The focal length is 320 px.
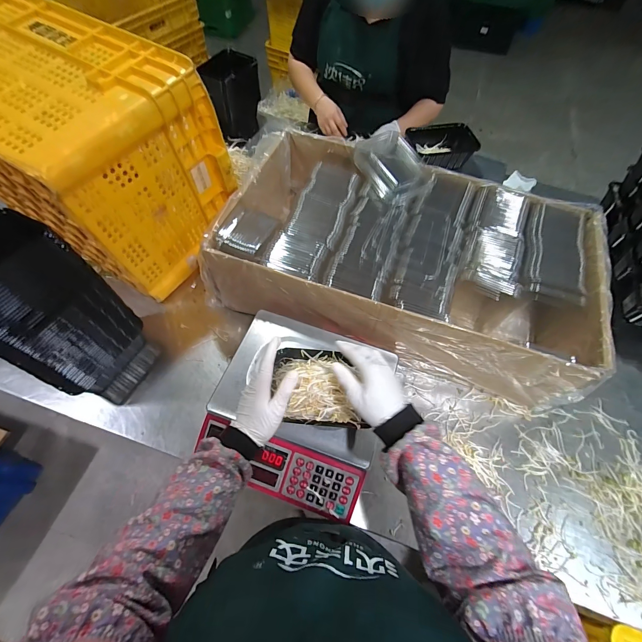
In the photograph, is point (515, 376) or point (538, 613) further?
point (515, 376)

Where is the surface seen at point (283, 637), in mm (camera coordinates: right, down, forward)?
(-27, 240, 233)

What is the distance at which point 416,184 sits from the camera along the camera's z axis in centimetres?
70.1

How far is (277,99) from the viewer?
5.367 feet

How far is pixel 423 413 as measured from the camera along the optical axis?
2.134 feet

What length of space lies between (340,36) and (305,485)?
1177 mm

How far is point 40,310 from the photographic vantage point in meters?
0.51

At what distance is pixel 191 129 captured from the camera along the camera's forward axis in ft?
2.06

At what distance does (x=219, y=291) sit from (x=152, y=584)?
516 mm

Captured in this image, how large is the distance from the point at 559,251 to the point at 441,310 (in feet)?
1.05

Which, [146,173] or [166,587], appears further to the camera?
[146,173]

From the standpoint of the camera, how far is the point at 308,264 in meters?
0.61

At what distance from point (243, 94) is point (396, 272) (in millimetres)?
852

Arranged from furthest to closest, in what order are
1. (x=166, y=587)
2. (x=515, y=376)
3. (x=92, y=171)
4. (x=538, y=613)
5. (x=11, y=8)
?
(x=11, y=8) > (x=515, y=376) > (x=92, y=171) > (x=166, y=587) > (x=538, y=613)

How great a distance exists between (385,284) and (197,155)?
45.8 centimetres

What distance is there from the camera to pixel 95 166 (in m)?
0.52

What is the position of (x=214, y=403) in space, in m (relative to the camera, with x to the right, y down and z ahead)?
(-0.184, 0.145, 0.560)

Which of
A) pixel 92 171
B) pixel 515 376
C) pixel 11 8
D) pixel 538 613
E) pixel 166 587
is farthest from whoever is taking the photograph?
pixel 11 8

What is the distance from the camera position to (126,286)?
837mm

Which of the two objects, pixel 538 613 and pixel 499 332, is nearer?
pixel 538 613

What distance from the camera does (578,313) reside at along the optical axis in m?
0.59

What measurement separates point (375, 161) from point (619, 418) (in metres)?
0.78

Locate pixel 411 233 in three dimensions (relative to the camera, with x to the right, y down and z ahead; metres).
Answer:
(0.192, -0.181, 0.666)
